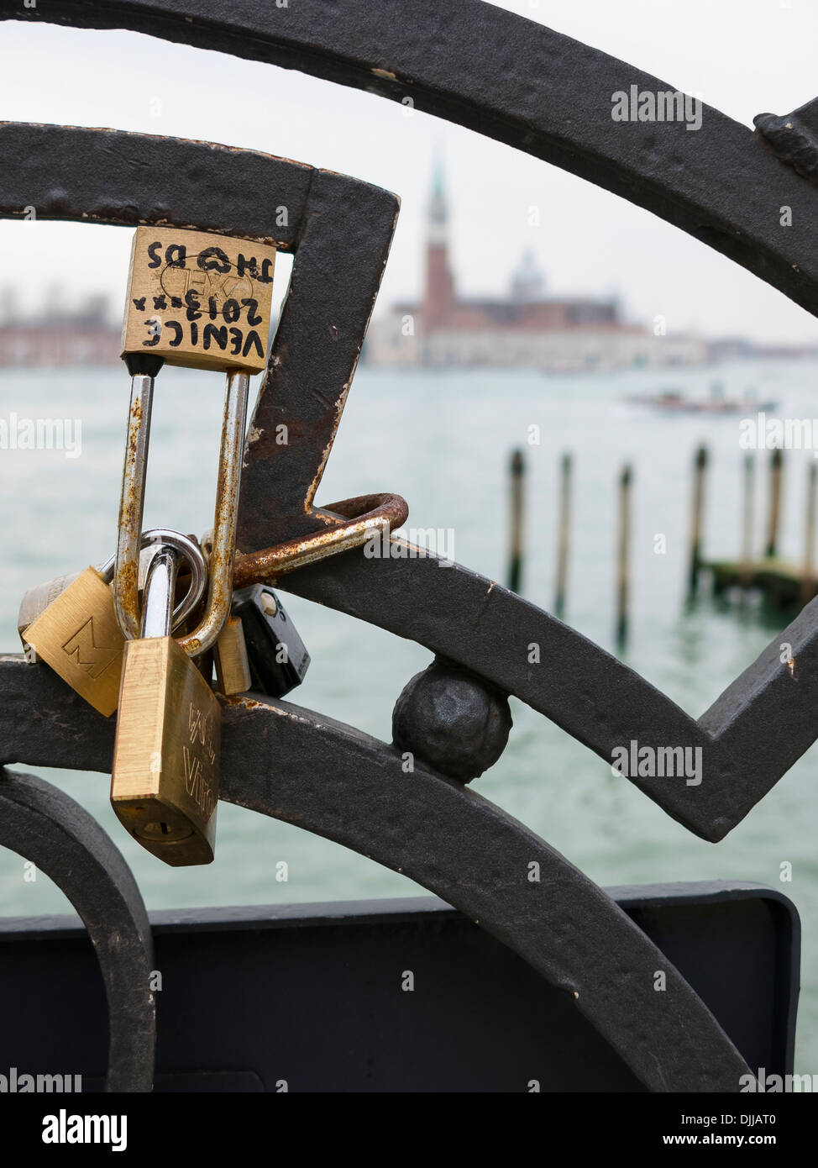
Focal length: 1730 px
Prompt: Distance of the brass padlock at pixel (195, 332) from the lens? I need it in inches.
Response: Approximately 18.4 inches

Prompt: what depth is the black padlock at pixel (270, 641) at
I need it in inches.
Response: Approximately 20.1 inches

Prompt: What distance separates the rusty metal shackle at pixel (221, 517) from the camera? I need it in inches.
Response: Approximately 18.3 inches

